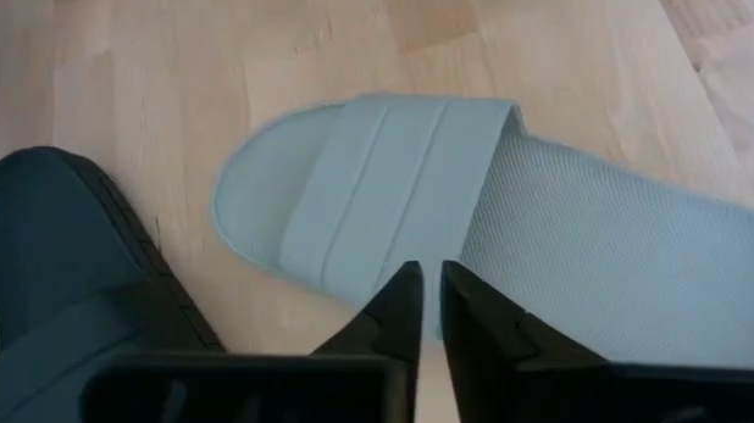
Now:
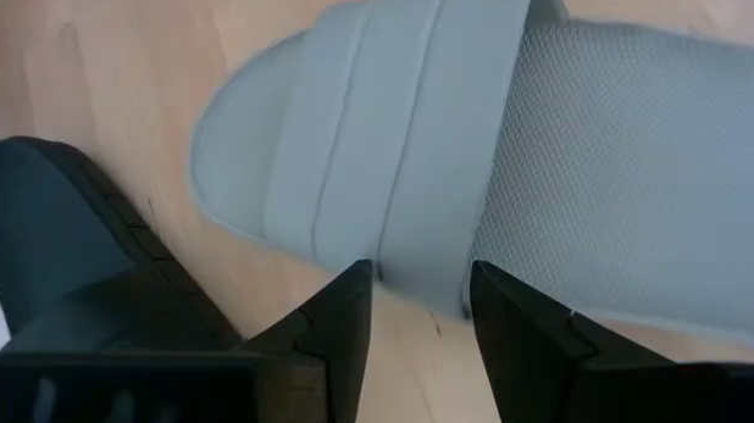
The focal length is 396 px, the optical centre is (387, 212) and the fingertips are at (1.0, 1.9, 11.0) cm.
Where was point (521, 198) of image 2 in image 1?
[486, 259]
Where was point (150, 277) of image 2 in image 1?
[157, 289]
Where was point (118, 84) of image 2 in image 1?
[147, 112]
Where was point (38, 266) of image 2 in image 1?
[41, 268]
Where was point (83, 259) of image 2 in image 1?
[91, 266]
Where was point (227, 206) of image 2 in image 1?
[244, 237]
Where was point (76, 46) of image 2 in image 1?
[111, 73]
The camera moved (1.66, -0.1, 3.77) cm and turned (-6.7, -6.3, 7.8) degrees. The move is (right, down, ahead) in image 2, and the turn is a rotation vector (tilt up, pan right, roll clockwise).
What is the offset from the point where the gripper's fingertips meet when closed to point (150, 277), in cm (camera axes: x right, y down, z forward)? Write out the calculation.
Match in image 1: (157, 289)
Lens distortion: small
Corrected for the turn = (157, 289) rotated by (6.7, 6.3, -7.8) degrees = (224, 264)
Parallax in x = 224 - 150 = 74 px
Pixels from centre = 224 - 387 = -163 px
Depth = (focal length × move right - pixels from centre × move ahead) / parallax = (396 × 1.66 - (-163) × 3.77) / 74 = (657.36 - (-614.51)) / 74 = 1271.87 / 74 = 17.2 cm
Right of the camera = (x - centre x) × depth / focal length = (150 - 387) × 17.2 / 396 = -10.3 cm
Down from the camera = (y - centre y) × depth / focal length = (277 - 212) × 17.2 / 396 = 2.8 cm
Offset = (right, down, depth) - fingertips = (-10.3, 2.8, 17.2) - (1.0, 1.9, 11.0) = (-11.3, 0.9, 6.2) cm
Would closing now pinch that exact spot? no
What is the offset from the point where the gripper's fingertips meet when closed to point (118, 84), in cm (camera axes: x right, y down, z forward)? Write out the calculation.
Match in image 1: (147, 112)
Lens distortion: small
Corrected for the turn = (147, 112) rotated by (6.7, 6.3, -7.8) degrees = (183, 99)
Parallax in x = 183 - 118 = 65 px
Pixels from centre = 183 - 387 = -204 px
Depth = (focal length × move right - pixels from centre × move ahead) / parallax = (396 × 1.66 - (-204) × 3.77) / 65 = (657.36 - (-769.08)) / 65 = 1426.44 / 65 = 21.9 cm
Right of the camera ≈ -15.0 cm
Down from the camera ≈ -7.2 cm
Offset = (right, down, depth) - fingertips = (-15.0, -7.2, 21.9) - (1.0, 1.9, 11.0) = (-16.0, -9.1, 10.9) cm
Would closing now pinch that exact spot? no
